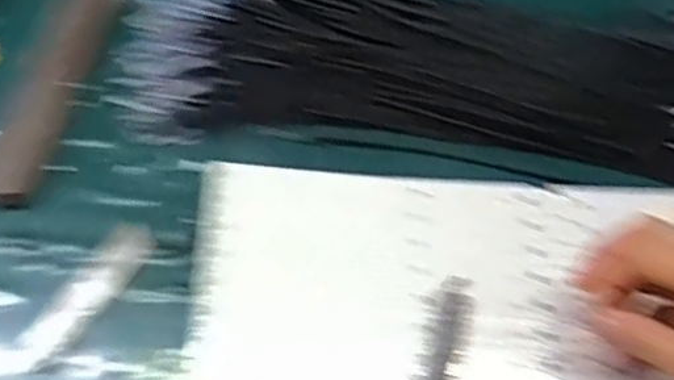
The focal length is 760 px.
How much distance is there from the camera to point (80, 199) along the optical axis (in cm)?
49.1

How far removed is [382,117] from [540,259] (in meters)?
0.15

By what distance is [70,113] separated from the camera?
51.7 cm

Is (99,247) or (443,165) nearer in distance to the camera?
(99,247)

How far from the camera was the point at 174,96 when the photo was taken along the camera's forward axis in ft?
1.72

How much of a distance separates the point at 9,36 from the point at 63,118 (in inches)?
3.88

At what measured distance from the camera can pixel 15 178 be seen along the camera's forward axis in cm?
49.2

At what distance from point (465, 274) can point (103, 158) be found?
25.1cm

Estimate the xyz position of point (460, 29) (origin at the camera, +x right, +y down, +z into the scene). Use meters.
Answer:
(0.088, -0.116, 0.552)

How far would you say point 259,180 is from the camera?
1.532ft

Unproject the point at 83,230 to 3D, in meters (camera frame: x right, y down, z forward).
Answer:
(-0.162, 0.026, 0.479)

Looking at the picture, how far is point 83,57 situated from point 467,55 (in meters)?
0.27

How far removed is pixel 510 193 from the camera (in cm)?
49.0

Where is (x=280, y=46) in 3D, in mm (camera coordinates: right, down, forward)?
(-40, -99, 525)

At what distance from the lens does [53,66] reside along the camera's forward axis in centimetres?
53.6

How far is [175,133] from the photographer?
0.52 metres

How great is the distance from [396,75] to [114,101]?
197mm

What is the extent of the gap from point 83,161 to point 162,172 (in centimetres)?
5.3

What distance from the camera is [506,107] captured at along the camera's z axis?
0.55 metres

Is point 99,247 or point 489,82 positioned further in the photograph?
point 489,82
